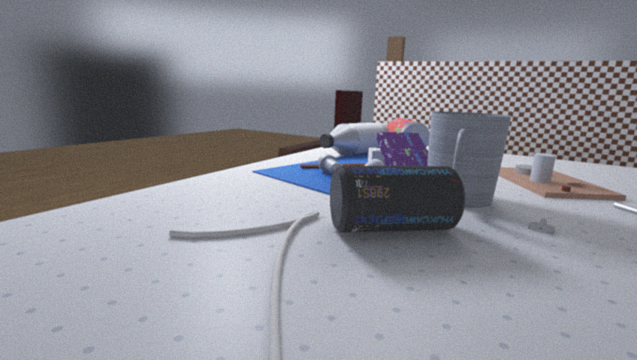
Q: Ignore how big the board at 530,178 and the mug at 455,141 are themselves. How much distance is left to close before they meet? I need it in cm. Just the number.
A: 9
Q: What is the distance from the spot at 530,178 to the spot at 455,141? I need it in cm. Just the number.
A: 23
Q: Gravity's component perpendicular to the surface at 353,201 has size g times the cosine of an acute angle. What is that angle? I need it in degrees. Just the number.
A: 77
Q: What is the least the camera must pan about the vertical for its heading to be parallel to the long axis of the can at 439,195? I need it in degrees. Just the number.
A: 80
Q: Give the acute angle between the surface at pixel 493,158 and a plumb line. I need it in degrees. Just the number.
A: 3
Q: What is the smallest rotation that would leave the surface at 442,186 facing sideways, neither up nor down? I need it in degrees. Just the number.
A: 36
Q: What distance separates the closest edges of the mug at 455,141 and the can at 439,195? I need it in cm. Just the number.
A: 3
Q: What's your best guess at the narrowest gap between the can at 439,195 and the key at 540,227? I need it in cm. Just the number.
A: 9
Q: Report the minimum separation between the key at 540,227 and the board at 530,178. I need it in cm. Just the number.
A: 11
